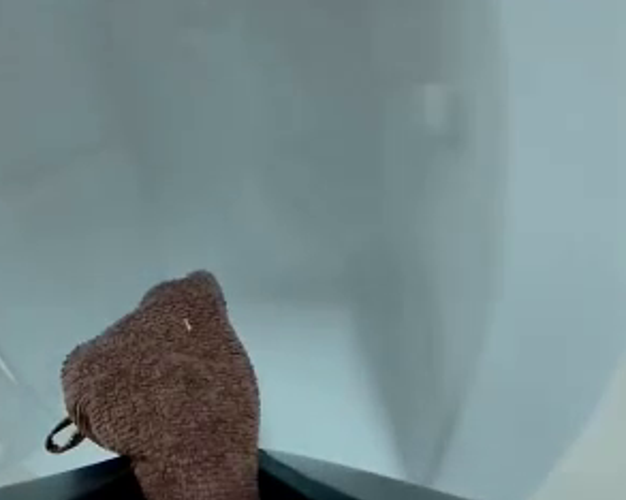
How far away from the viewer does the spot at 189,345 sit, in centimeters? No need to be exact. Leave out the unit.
8
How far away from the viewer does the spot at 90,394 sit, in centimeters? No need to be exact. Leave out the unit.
7
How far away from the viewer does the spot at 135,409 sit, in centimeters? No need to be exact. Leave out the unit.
7
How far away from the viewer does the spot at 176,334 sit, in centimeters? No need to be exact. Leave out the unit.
8
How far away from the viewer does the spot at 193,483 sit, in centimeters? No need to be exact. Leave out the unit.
6
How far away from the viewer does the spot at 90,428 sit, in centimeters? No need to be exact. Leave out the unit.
7
